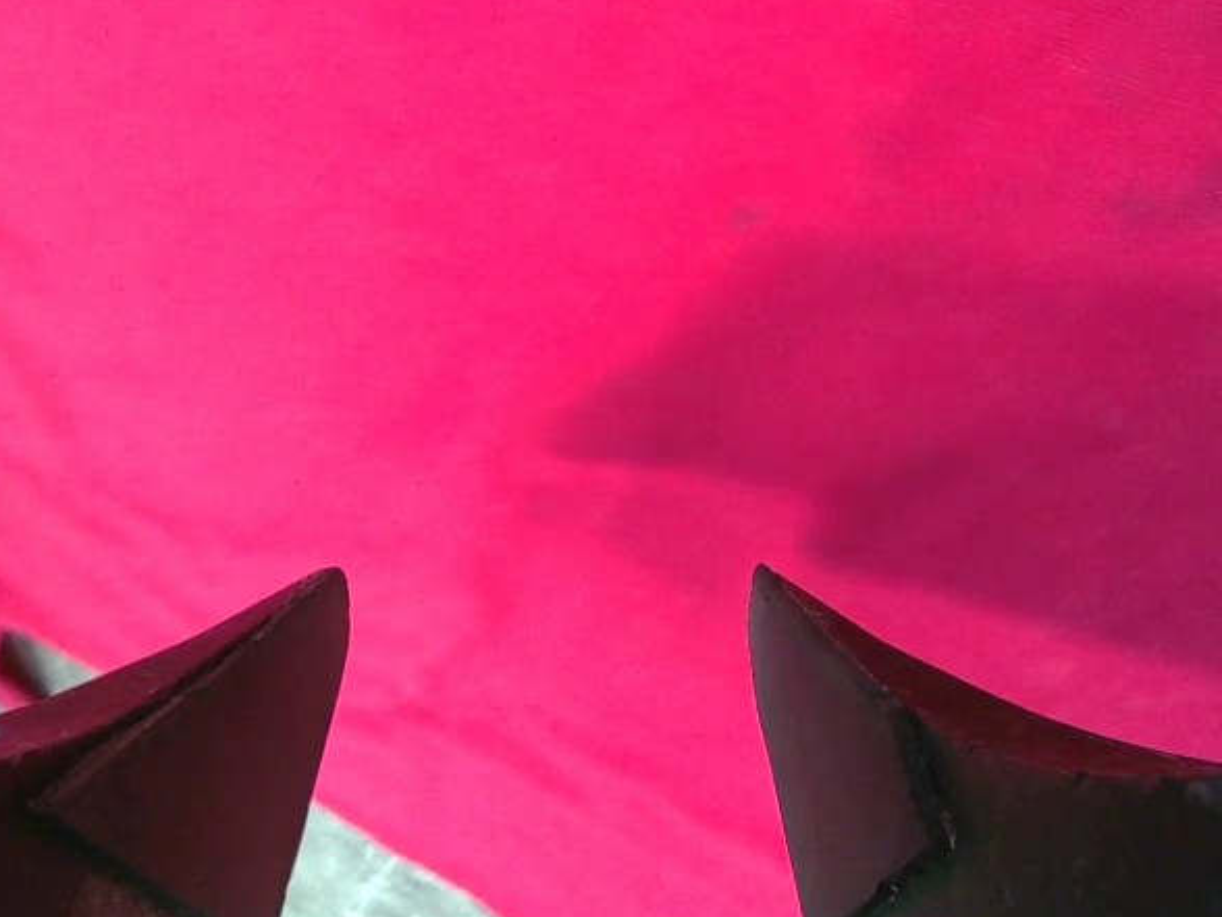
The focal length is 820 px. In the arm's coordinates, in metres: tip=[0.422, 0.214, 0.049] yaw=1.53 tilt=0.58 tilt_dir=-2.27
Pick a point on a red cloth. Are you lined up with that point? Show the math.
Red cloth: pixel (537, 312)
Spot straight below the gripper: (623, 502)
Gap right in the image ≈ -0.020 m
Gap up in the image ≈ 0.039 m
Image right, in the arm's axes = (cos(yaw), sin(yaw)) = (cos(1.53), sin(1.53)) = (0.041, 0.999)
Image up, in the arm's axes = (-sin(yaw), cos(yaw)) = (-0.999, 0.041)
Move = gap right × image right + gap up × image up = -0.020 × (0.041, 0.999) + 0.039 × (-0.999, 0.041) = (-0.040, -0.018) m
New position = tip + move = (0.422, 0.214) + (-0.040, -0.018) = (0.382, 0.196) m
Length of the move = √((-0.040)² + (-0.018)²) = 0.044 m
Lined up (within 0.02 m)? 0.044 ≥ 0.02, so no
